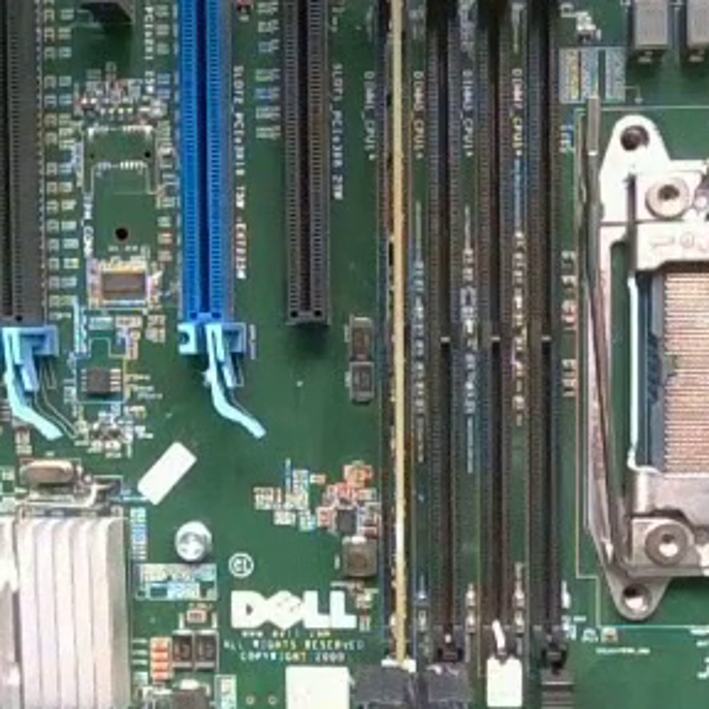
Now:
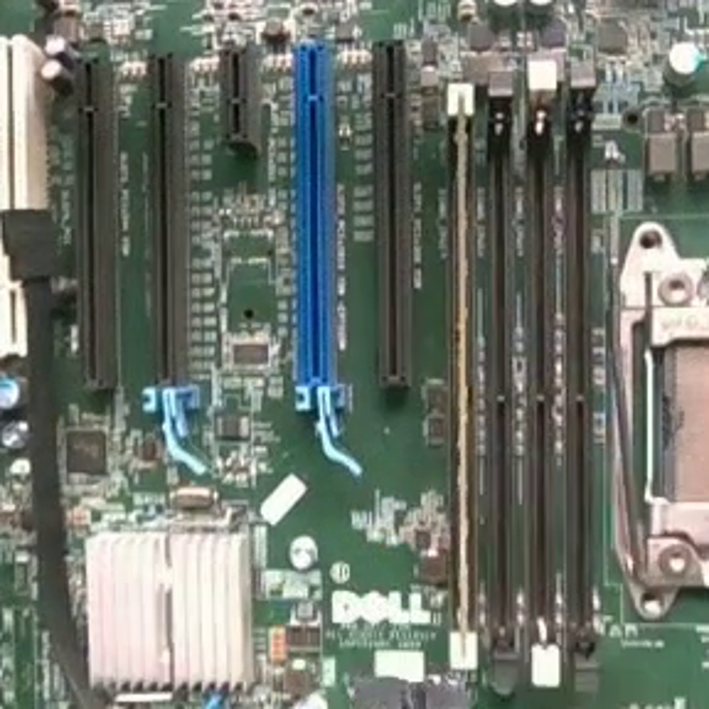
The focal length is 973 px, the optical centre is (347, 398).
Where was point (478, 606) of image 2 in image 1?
[418, 606]
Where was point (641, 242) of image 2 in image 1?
[622, 140]
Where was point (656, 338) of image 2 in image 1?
[642, 261]
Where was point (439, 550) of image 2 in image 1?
[367, 535]
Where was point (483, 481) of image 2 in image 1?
[423, 446]
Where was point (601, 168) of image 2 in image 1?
[572, 46]
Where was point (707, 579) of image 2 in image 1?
[706, 568]
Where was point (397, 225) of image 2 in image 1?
[311, 115]
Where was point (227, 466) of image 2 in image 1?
[94, 431]
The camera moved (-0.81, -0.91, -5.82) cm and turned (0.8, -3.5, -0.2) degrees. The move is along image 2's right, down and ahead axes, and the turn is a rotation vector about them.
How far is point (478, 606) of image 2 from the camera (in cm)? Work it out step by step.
Match in image 1: (418, 606)
Lens distortion: small
With the camera's turn undone = (418, 606) rotated by (-0.8, 3.5, 0.2) degrees = (478, 622)
Disparity in y = 622 - 606 = 16 px
Pixels from centre = 622 - 398 = 224 px
Depth = (focal length × move down - pixels from centre × move ahead) / disparity = (973 × (-0.91) - 224 × (-5.82)) / 16 = (-885.43 - (-1303.68)) / 16 = 418.25 / 16 = 26.1 cm
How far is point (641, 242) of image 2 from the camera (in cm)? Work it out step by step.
Match in image 1: (622, 140)
Lens distortion: small
With the camera's turn undone = (622, 140) rotated by (-0.8, 3.5, 0.2) degrees = (687, 151)
Disparity in y = 151 - 242 = -91 px
Pixels from centre = 151 - 398 = -247 px
Depth = (focal length × move down - pixels from centre × move ahead) / disparity = (973 × (-0.91) - (-247) × (-5.82)) / (-91) = (-885.43 - 1437.54) / (-91) = -2322.97 / (-91) = 25.5 cm
